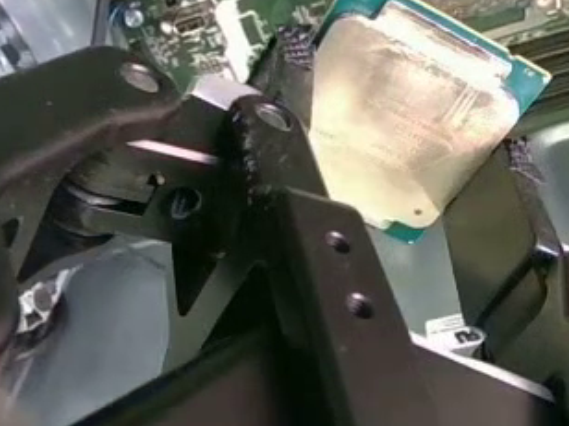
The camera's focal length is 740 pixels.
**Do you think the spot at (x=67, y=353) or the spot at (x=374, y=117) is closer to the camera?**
spot at (x=374, y=117)

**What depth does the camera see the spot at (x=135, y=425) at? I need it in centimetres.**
6.4

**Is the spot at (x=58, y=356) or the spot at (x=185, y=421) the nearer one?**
spot at (x=185, y=421)

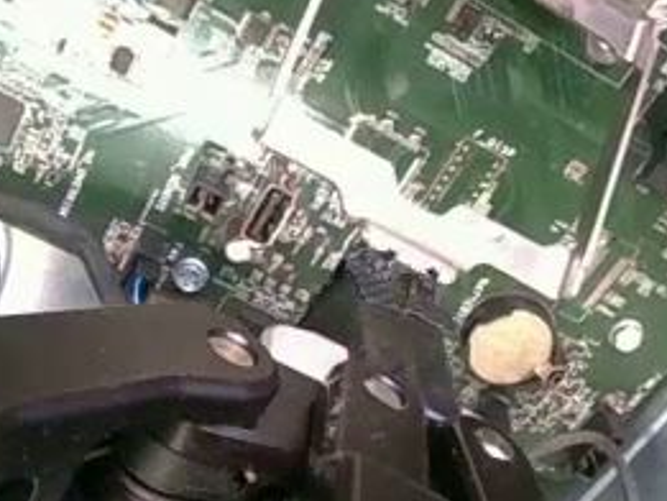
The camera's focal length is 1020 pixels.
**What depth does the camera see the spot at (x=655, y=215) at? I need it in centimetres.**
22.3

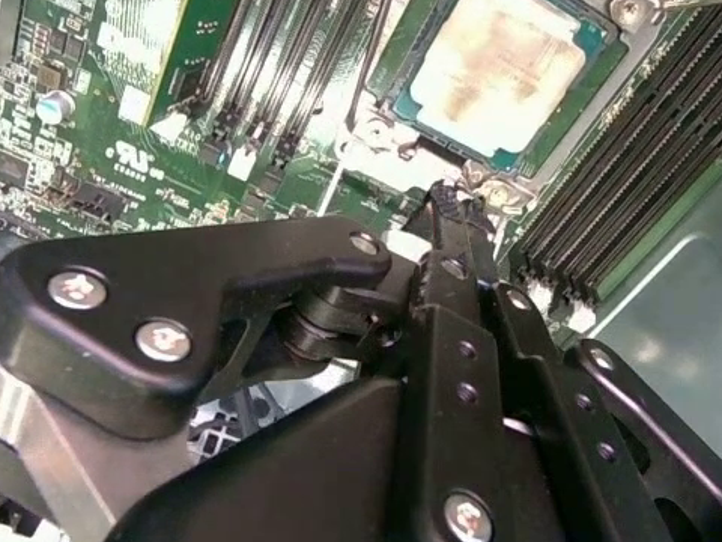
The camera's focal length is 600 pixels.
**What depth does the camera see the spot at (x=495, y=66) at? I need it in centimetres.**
17.6

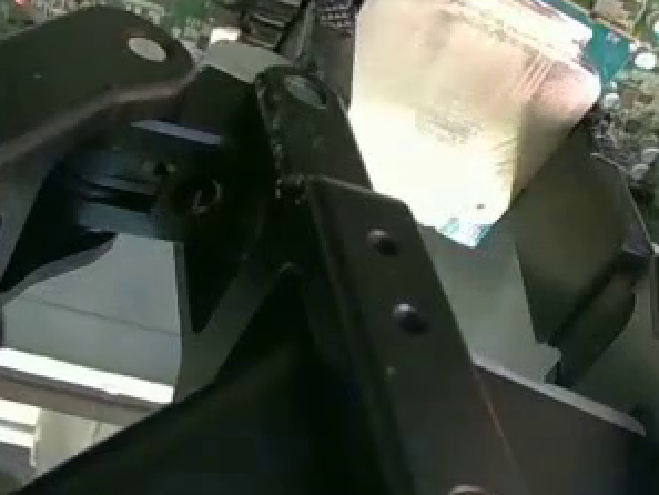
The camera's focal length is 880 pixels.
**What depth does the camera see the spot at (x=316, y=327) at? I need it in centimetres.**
8.2

